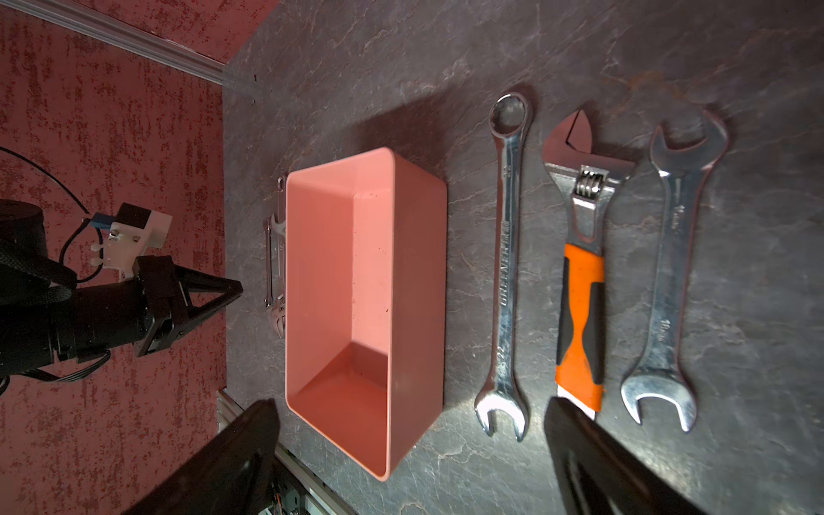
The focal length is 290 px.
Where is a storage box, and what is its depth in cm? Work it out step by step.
Pixel: (325, 268)
Edge pixels: (285, 314), (445, 314)
Size in the image = 445 - 285 = 160 px
Physical size ≈ 17.1 cm
Distance = focal length · physical size / size in the image = 290 · 17.1 / 160 = 31.0 cm
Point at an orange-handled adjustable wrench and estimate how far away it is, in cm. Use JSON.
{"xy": [579, 286], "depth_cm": 19.6}
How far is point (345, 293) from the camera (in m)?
0.36
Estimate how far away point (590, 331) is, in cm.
19.2
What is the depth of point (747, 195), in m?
0.16
